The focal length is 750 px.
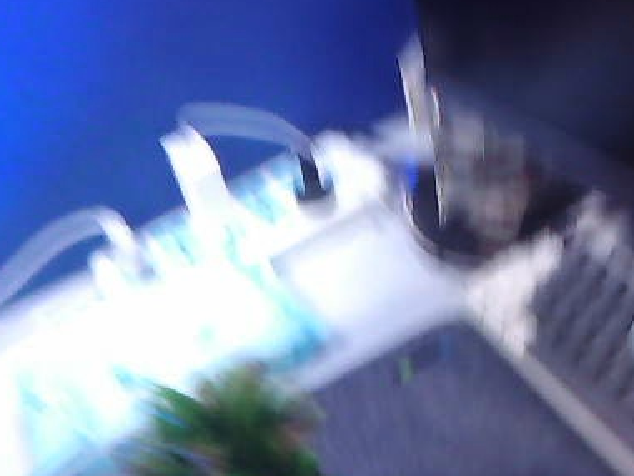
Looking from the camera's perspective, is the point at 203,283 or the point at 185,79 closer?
the point at 203,283

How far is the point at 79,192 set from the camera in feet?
2.213

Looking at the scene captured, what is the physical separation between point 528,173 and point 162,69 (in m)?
0.321

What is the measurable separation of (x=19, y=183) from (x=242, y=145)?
0.206 metres

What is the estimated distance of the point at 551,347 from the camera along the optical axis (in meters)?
0.503

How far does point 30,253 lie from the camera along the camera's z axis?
68.1 centimetres

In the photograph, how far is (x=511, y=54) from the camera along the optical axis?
420 millimetres

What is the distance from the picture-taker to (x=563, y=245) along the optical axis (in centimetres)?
56.1

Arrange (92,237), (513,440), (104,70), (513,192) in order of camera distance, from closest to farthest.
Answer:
1. (513,440)
2. (513,192)
3. (104,70)
4. (92,237)

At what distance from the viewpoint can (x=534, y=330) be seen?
51.8 cm

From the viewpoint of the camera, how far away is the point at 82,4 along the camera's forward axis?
598 millimetres

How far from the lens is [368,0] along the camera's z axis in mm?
722

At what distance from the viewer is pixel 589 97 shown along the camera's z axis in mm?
383

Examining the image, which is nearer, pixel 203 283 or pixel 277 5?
pixel 203 283

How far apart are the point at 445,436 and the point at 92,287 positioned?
0.379m

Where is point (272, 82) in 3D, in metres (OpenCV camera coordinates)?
(-0.042, -0.146, 0.714)

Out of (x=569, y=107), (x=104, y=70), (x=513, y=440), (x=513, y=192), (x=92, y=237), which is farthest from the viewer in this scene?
(x=92, y=237)

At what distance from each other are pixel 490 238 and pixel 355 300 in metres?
0.120

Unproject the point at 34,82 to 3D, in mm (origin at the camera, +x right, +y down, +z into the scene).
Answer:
(-227, -125, 610)

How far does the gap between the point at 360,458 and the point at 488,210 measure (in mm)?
225

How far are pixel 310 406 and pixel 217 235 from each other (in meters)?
0.211

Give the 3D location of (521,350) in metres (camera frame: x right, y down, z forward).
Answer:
(0.138, 0.076, 0.512)

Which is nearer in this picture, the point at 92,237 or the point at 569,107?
the point at 569,107
